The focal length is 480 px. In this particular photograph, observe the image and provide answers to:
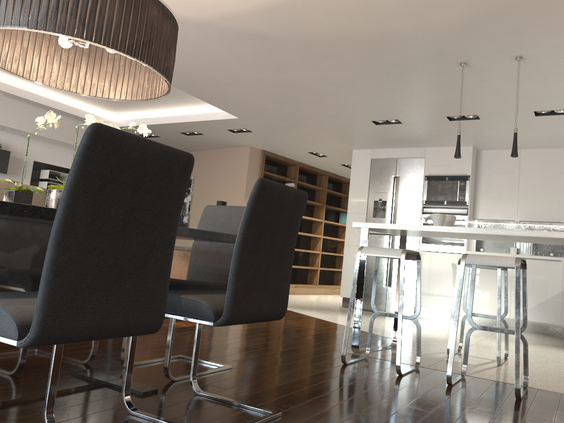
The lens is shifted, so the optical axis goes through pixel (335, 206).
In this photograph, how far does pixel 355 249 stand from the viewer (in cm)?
754

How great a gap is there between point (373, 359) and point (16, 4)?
292 centimetres

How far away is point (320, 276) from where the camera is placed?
10194mm

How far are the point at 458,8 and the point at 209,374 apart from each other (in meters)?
2.87

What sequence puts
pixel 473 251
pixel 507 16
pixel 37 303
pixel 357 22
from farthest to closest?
pixel 473 251
pixel 357 22
pixel 507 16
pixel 37 303

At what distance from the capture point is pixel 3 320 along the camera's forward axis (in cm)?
120

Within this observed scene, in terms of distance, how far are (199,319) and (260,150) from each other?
6.79 m

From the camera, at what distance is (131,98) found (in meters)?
2.53

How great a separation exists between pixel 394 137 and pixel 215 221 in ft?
14.1

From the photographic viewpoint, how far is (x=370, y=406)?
7.63 ft

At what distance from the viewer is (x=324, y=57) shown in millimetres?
4381

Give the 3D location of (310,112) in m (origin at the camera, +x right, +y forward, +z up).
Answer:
(-0.31, 6.04, 1.18)

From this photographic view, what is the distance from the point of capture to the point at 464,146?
275 inches

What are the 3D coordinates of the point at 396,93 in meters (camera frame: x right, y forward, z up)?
(0.65, 5.12, 1.20)

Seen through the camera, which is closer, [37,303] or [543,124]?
[37,303]

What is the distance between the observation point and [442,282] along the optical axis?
685 cm

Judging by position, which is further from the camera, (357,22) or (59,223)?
(357,22)

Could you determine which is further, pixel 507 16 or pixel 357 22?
pixel 357 22

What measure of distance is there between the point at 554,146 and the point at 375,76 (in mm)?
3217

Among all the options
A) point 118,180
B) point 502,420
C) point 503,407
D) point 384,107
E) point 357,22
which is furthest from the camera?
point 384,107

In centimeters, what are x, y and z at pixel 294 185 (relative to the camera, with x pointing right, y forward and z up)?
(-77, 911, 40)

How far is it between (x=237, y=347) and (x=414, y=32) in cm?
273

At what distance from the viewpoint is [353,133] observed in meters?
6.85
